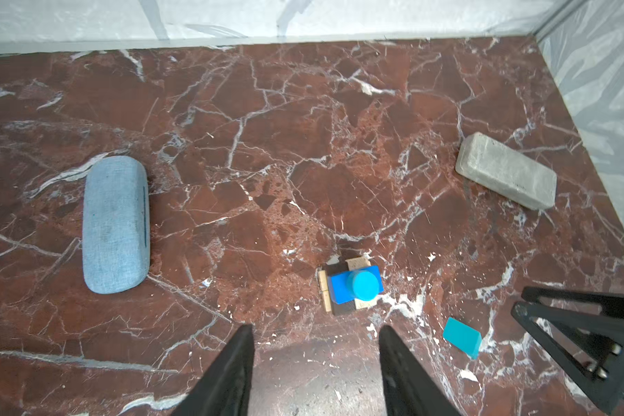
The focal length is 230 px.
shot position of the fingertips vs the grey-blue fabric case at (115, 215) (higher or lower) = Lower
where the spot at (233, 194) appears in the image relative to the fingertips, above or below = Above
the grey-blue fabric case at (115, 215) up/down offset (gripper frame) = Down: 2 inches
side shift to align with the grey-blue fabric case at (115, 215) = Left: 9 inches
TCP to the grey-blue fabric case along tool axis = 7 inches
